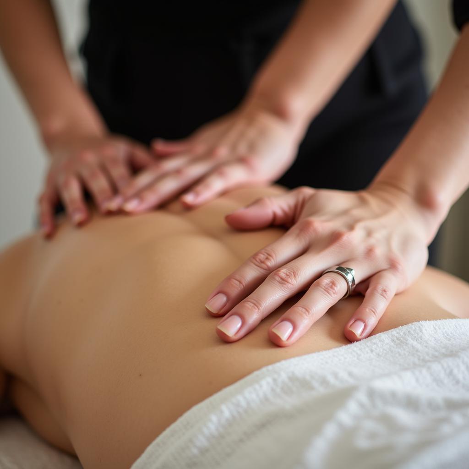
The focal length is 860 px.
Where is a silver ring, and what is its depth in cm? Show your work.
Pixel: (346, 275)
Edges: (334, 265), (353, 288)
Size in pixels = √((353 − 334)² + (288 − 265)²) = 30 px
Actual size ≈ 2.0 cm
Depth = focal length × actual size / size in pixels = 860 × 2.0 / 30 = 57.3 cm
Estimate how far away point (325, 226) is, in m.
0.611
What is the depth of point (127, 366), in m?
0.554
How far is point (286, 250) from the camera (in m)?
0.597
